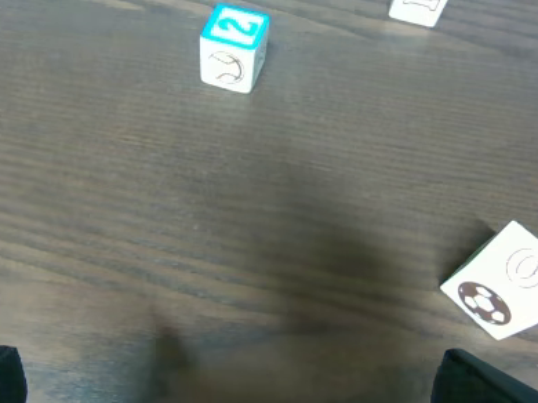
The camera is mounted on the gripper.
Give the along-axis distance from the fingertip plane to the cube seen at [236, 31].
about 17.2 cm
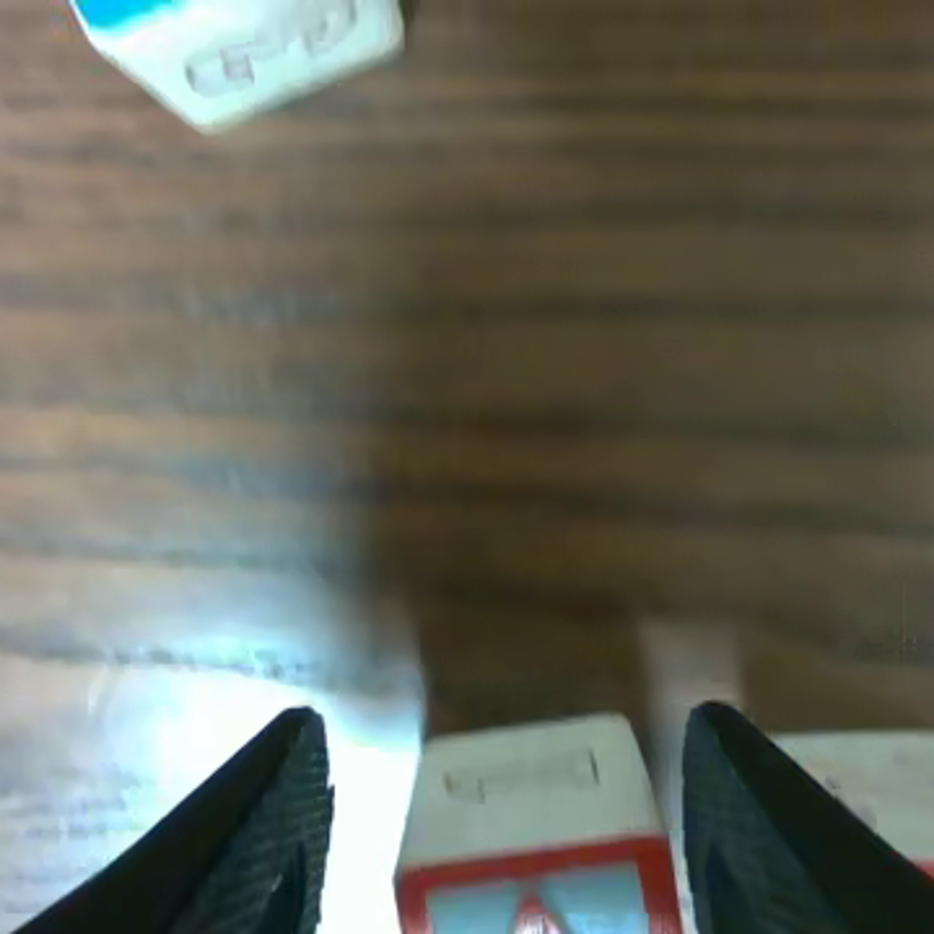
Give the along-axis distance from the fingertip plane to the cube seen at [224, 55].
about 3.0 cm
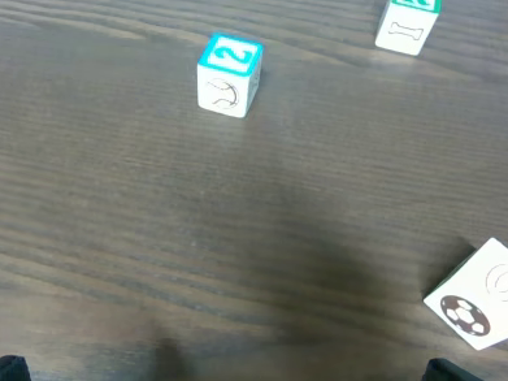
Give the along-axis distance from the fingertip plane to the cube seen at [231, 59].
about 17.1 cm
